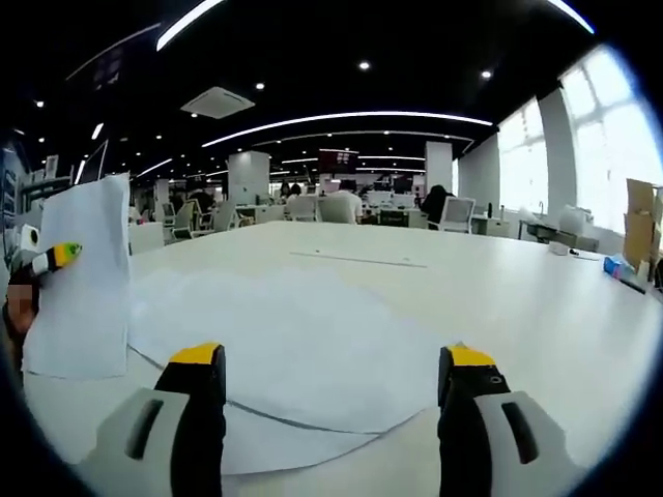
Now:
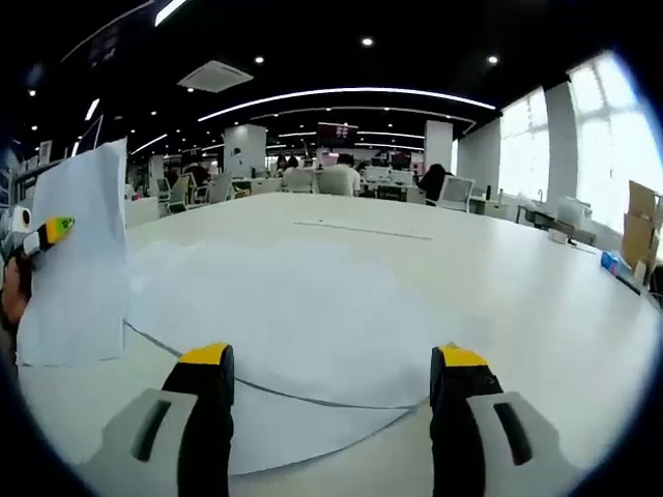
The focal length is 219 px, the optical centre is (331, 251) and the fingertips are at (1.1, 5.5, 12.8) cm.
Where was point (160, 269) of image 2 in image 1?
[162, 296]
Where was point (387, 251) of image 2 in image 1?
[382, 281]
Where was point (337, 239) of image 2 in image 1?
[332, 271]
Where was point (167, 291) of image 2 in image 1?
[168, 320]
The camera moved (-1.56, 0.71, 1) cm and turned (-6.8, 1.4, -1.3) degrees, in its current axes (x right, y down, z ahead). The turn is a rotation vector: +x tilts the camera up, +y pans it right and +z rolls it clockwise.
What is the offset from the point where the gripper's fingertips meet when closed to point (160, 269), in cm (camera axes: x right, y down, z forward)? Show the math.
Same point in image 1: (162, 296)
Lens distortion: too large to triangulate
Depth by eye ≈ 22.4 cm
Right of the camera ≈ -22.9 cm
Down from the camera ≈ 2.5 cm
From the fingertips = (right, down, depth) - fingertips = (-22.9, 2.5, 22.4) - (1.1, 5.5, 12.8) = (-24.0, -3.0, 9.6) cm
Between the fingers? no
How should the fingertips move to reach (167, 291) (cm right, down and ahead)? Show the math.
Same point in image 1: (168, 320)
Lens distortion: too large to triangulate
Depth by eye ≈ 18.1 cm
Right of the camera ≈ -17.5 cm
Down from the camera ≈ 4.3 cm
From the fingertips = (right, down, depth) - fingertips = (-17.5, 4.3, 18.1) - (1.1, 5.5, 12.8) = (-18.6, -1.2, 5.3) cm
Between the fingers? no
